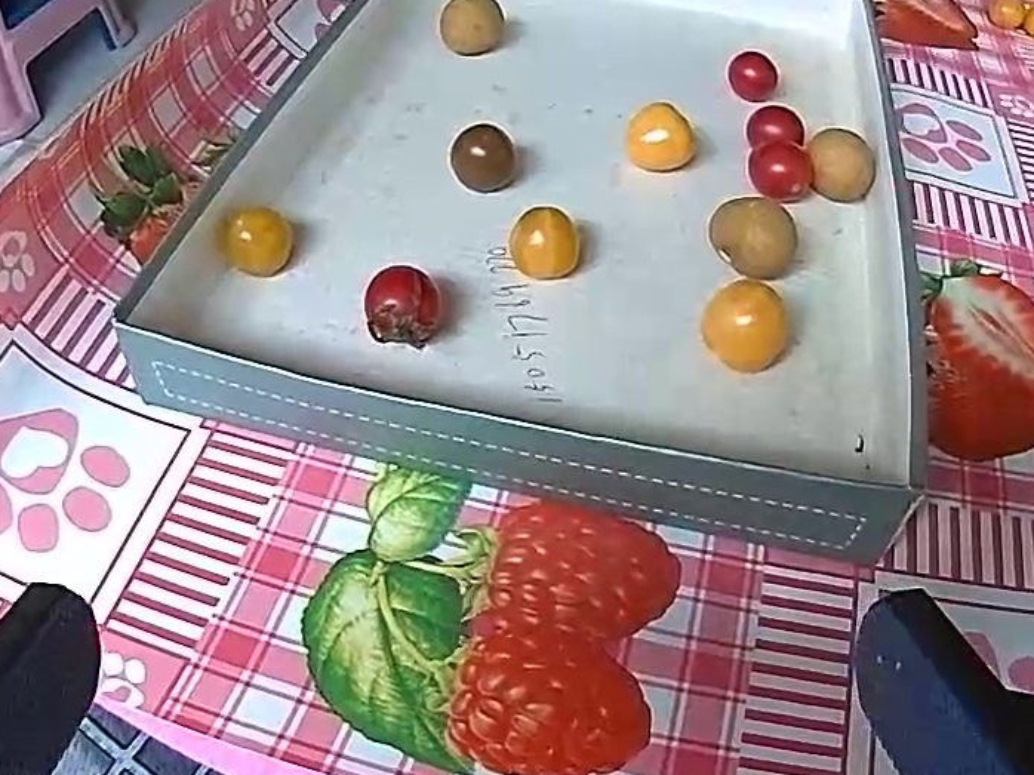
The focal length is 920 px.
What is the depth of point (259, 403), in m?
0.230
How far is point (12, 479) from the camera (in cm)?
22.8
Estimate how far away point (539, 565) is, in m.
0.218
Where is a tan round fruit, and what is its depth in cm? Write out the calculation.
Position in the image: (756, 234)
Opposite edges: (724, 203), (789, 268)
Size in pixels = sqrt((789 - 724)^2 + (268 - 203)^2) = 92 px
Real size: about 2.8 cm
Depth = focal length * real size / size in pixels = 920 * 2.8 / 92 = 28.0 cm
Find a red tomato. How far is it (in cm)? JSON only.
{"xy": [772, 128], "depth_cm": 31.0}
